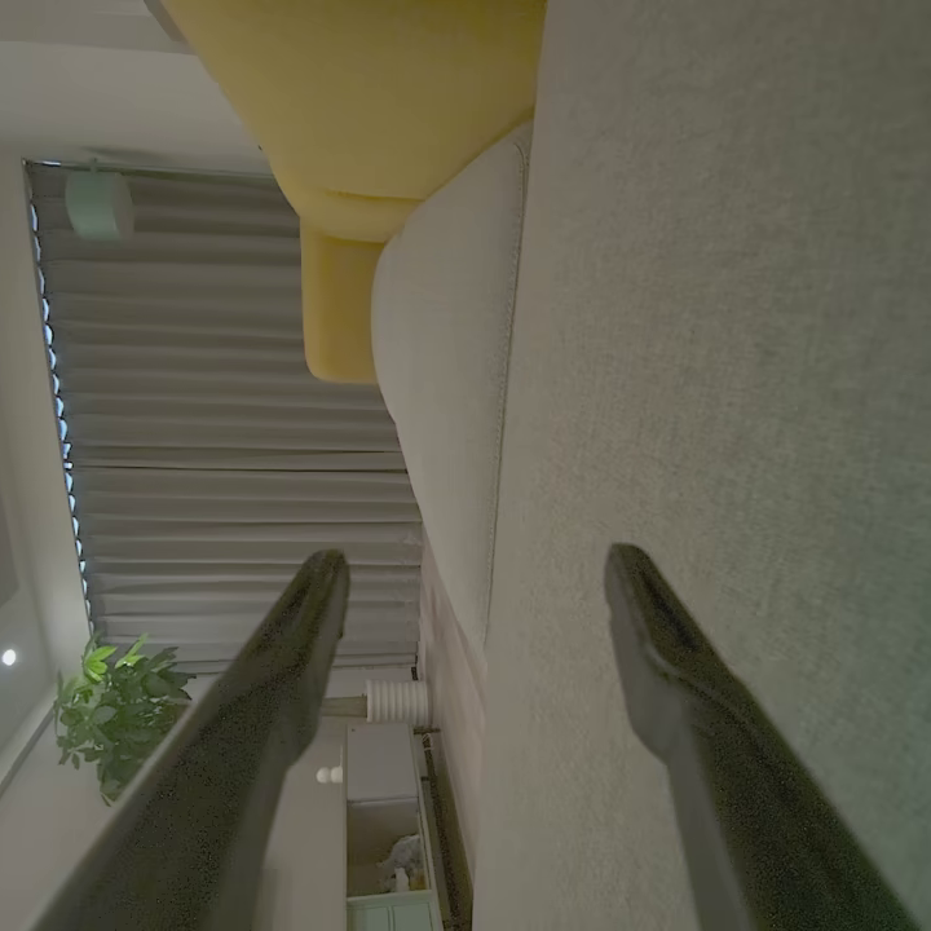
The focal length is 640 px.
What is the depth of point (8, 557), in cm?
351.8
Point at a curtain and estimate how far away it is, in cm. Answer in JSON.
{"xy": [233, 427], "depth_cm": 360.5}
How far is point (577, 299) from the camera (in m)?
0.257
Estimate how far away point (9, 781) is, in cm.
324.3
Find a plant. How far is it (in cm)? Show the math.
Location: (122, 706)
Edge pixels: (71, 764), (154, 653)
Size in pixels = √((154 − 71)² + (764 − 653)²) = 139 px
Actual size ≈ 68.4 cm
Depth = focal length × actual size ÷ size in pixels = 640 × 68.4 ÷ 139 = 314.9 cm
